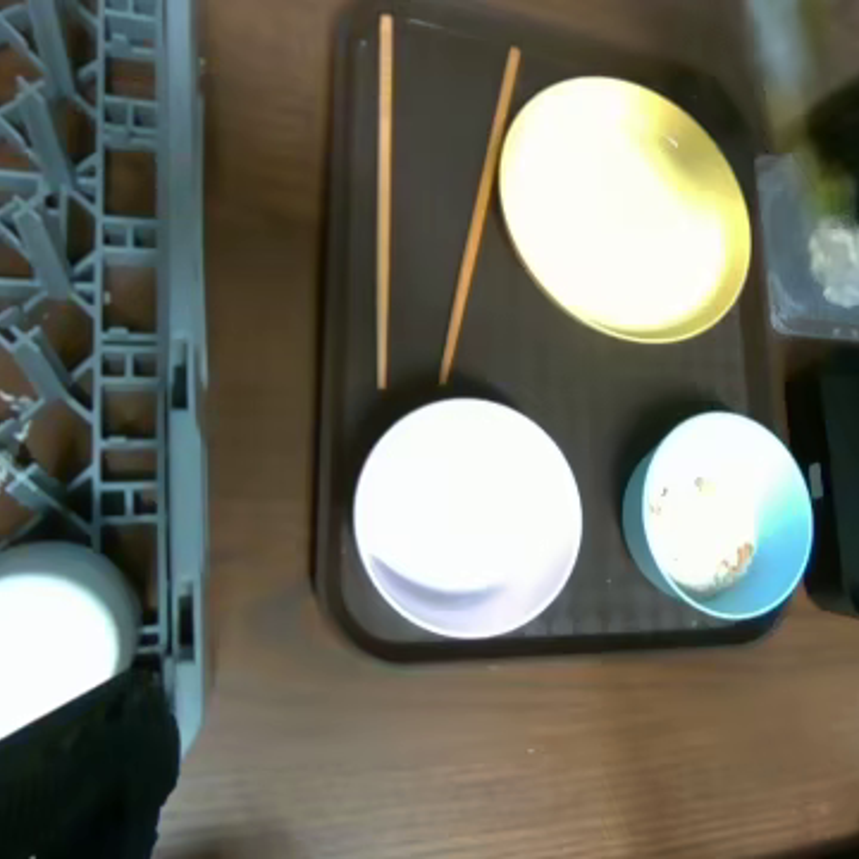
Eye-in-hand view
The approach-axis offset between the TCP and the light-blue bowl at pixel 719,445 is 0.363 m.
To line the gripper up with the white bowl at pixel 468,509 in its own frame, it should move 0.034 m left and 0.156 m down.
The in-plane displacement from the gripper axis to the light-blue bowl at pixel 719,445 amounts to 0.118 m right and 0.150 m down.
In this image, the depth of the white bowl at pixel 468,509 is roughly 0.431 m.
